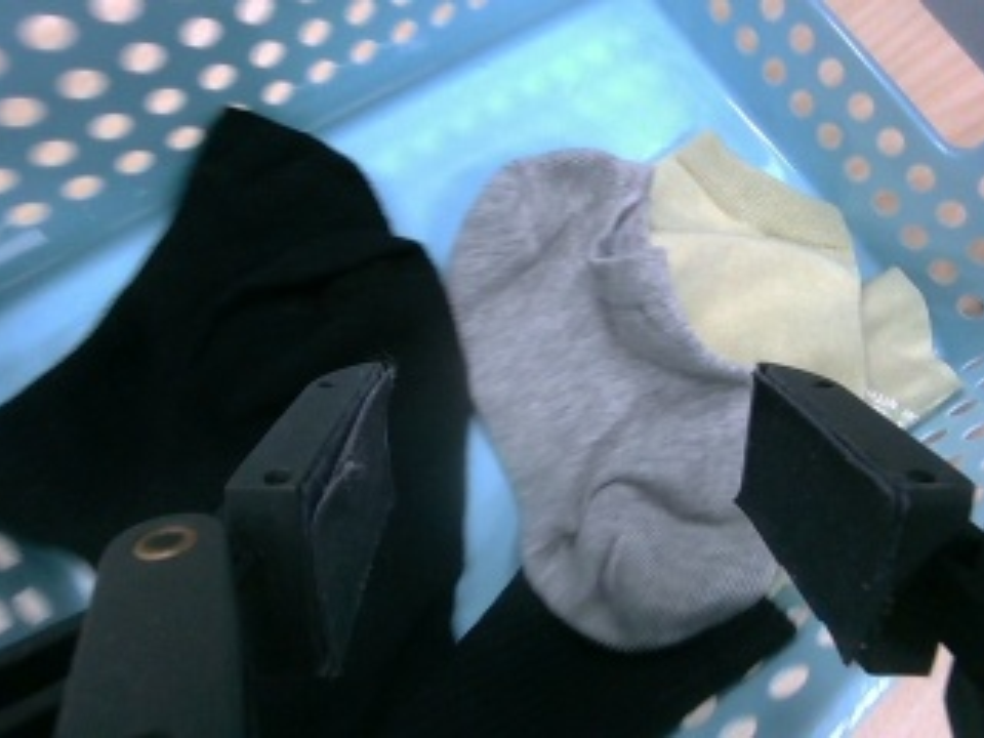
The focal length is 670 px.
> Please work out how wide the grey fabric sock seen at (610, 401) is.
approximately 7 centimetres
> Can you tell me whether the grey fabric sock seen at (610, 401) or the perforated blue plastic basket seen at (35, 103) is closer to the camera?
the perforated blue plastic basket
> Determine the length of the grey fabric sock seen at (610, 401).
approximately 14 centimetres
> Please estimate how far the grey fabric sock seen at (610, 401) lies from the perforated blue plastic basket seen at (35, 103).
approximately 16 centimetres
